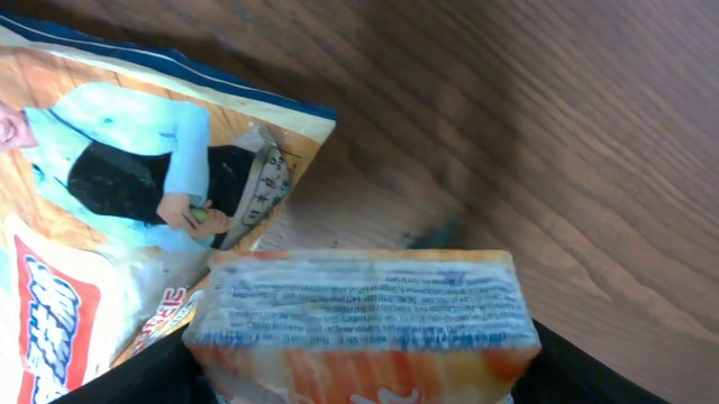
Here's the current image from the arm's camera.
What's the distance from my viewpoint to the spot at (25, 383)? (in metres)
I'd estimate 0.119m.
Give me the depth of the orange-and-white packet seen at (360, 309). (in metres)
0.074m.
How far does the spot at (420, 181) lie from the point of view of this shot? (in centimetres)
That's 18.5cm.
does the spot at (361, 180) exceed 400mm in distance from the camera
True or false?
false
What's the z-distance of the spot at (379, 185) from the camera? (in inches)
It's about 7.0in away.
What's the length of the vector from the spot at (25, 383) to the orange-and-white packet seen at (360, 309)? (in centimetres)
12.5cm
